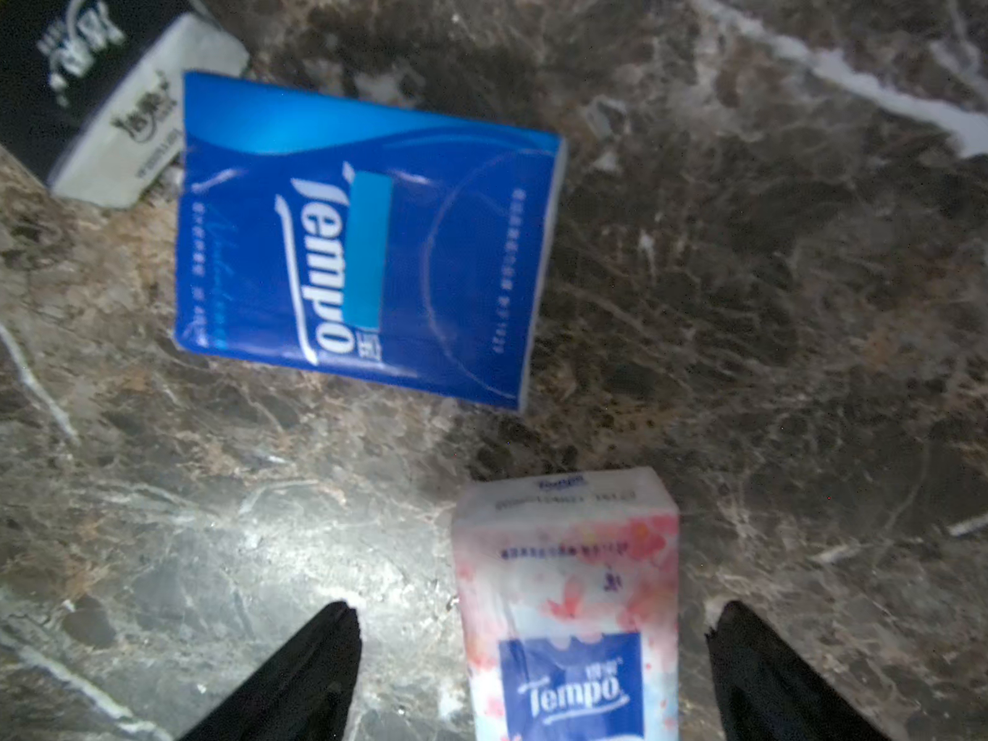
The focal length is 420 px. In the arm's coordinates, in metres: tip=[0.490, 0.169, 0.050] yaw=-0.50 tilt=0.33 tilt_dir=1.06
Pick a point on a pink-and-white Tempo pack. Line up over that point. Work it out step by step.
Pink-and-white Tempo pack: at (568, 610)
Where the gripper would land: (531, 613)
Error right in the image ≈ 0.008 m
Error up in the image ≈ 0.000 m
Image right, in the arm's axes = (cos(yaw), sin(yaw)) = (cos(-0.50), sin(-0.50)) = (0.878, -0.479)
Image up, in the arm's axes = (-sin(yaw), cos(yaw)) = (0.479, 0.878)
Move = error right * image right + error up * image up = 0.008 * (0.878, -0.479) + 0.000 * (0.479, 0.878) = (0.007, -0.004) m
Target = tip + move = (0.490, 0.169) + (0.007, -0.004) = (0.497, 0.165) m
Distance to move = sqrt(0.007^2 + (-0.004)^2) = 0.008 m
Lined up to begin with (within 0.02 m)? 0.008 < 0.02, so yes
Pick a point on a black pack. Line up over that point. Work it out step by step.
Black pack: at (71, 84)
Where the gripper would land: (531, 613)
Error right in the image ≈ -0.095 m
Error up in the image ≈ 0.107 m
Image right, in the arm's axes = (cos(yaw), sin(yaw)) = (cos(-0.50), sin(-0.50)) = (0.878, -0.479)
Image up, in the arm's axes = (-sin(yaw), cos(yaw)) = (0.479, 0.878)
Move = error right * image right + error up * image up = -0.095 * (0.878, -0.479) + 0.107 * (0.479, 0.878) = (-0.032, 0.139) m
Target = tip + move = (0.490, 0.169) + (-0.032, 0.139) = (0.458, 0.308) m
Distance to move = sqrt((-0.032)^2 + 0.139^2) = 0.143 m
Lined up to begin with (within 0.02 m)? 0.143 >= 0.02, so no
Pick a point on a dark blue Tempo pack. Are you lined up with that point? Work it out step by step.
Dark blue Tempo pack: at (366, 236)
Where the gripper would land: (531, 613)
Error right in the image ≈ -0.033 m
Error up in the image ≈ 0.078 m
Image right, in the arm's axes = (cos(yaw), sin(yaw)) = (cos(-0.50), sin(-0.50)) = (0.878, -0.479)
Image up, in the arm's axes = (-sin(yaw), cos(yaw)) = (0.479, 0.878)
Move = error right * image right + error up * image up = -0.033 * (0.878, -0.479) + 0.078 * (0.479, 0.878) = (0.008, 0.084) m
Target = tip + move = (0.490, 0.169) + (0.008, 0.084) = (0.498, 0.253) m
Distance to move = sqrt(0.008^2 + 0.084^2) = 0.084 m
Lined up (within 0.02 m)? 0.084 >= 0.02, so no
